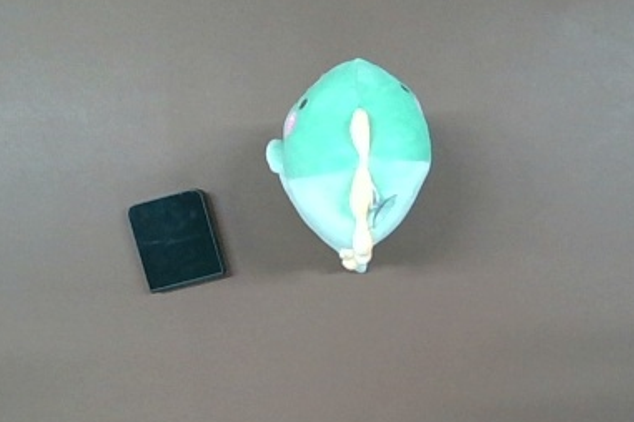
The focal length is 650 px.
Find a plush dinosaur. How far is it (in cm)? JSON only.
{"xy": [351, 158], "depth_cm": 41.3}
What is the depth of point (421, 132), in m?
0.430
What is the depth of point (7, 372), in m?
0.629
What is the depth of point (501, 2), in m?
0.567
